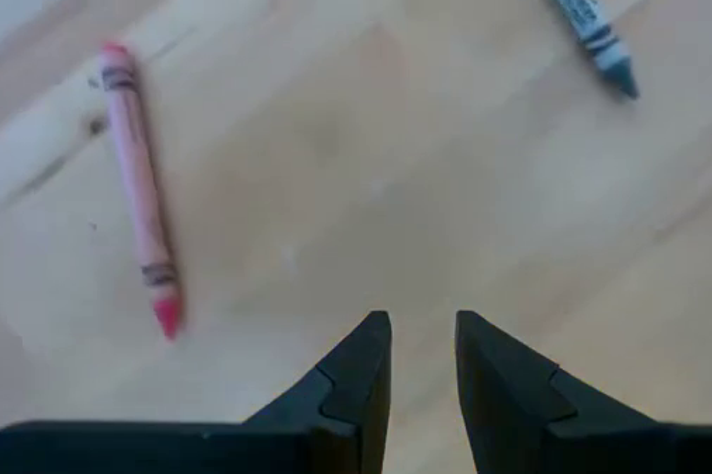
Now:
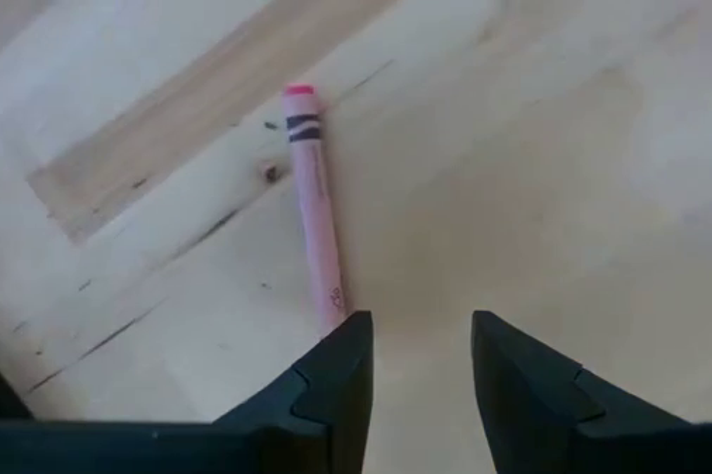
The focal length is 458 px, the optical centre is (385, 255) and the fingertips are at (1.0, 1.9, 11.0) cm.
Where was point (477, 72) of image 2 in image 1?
[264, 36]
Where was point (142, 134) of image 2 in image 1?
out of view
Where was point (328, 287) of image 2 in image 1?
[147, 226]
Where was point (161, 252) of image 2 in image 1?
out of view
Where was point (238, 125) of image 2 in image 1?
[62, 83]
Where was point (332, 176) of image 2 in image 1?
[147, 124]
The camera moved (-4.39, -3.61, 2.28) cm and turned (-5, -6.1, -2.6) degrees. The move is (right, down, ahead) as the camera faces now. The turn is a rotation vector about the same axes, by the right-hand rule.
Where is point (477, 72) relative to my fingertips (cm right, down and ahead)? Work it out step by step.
Match in image 1: (264, 36)
Lens distortion: small
With the camera's turn undone = (264, 36) rotated by (5, 6.1, 2.6) degrees = (322, -14)
Shift in x = 322 − 477 = -155 px
Pixels from centre = 322 − 385 = -63 px
Depth = (focal length × move right − pixels from centre × move ahead) ÷ shift = (458 × (-4.39) − (-63) × 2.28) ÷ (-155) = (-2010.62 − (-143.64)) ÷ (-155) = -1866.98 ÷ (-155) = 12.0 cm
Right of the camera = (x − centre x) × depth ÷ focal length = (477 − 385) × 12.0 ÷ 458 = 2.4 cm
Down from the camera = (y − centre y) × depth ÷ focal length = (72 − 255) × 12.0 ÷ 458 = -4.8 cm
From the fingertips = (right, down, depth) − fingertips = (2.4, -4.8, 12.0) − (1.0, 1.9, 11.0) = (1.4, -6.7, 1.0) cm
Would the fingertips close on that exact spot? no
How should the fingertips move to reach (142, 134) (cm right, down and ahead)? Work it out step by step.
Match in image 1: out of view, so can't triangulate
Estimated depth ≈ 13.0 cm
Right of the camera = (x − centre x) × depth ÷ focal length = (142 − 385) × 13.0 ÷ 458 = -6.9 cm
Down from the camera = (y − centre y) × depth ÷ focal length = (134 − 255) × 13.0 ÷ 458 = -3.4 cm
From the fingertips = (right, down, depth) − fingertips = (-6.9, -3.4, 13.0) − (1.0, 1.9, 11.0) = (-7.9, -5.3, 2.0) cm
Would the fingertips close on that exact spot? no
